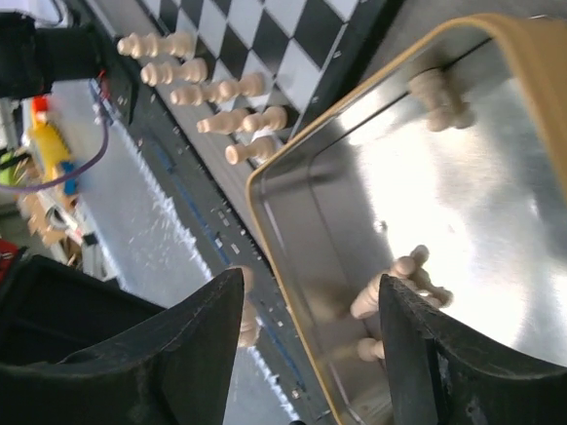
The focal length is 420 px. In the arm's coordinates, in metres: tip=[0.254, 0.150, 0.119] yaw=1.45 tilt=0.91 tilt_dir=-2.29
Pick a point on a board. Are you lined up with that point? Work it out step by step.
Board: pixel (298, 41)
Going straight down, the gripper lands at: (465, 209)
Offset right in the picture ≈ -0.112 m
Offset up in the picture ≈ 0.080 m
Picture right, in the arm's axes = (cos(yaw), sin(yaw)) = (cos(1.45), sin(1.45)) = (0.121, 0.993)
Picture up, in the arm's axes = (-sin(yaw), cos(yaw)) = (-0.993, 0.121)
Move = offset right · picture right + offset up · picture up = -0.112 · (0.121, 0.993) + 0.080 · (-0.993, 0.121) = (-0.093, -0.102) m
Target = tip + move = (0.254, 0.150) + (-0.093, -0.102) = (0.161, 0.048) m
Length of the move = √((-0.093)² + (-0.102)²) = 0.138 m
Lined up (within 0.02 m)? 0.138 ≥ 0.02, so no
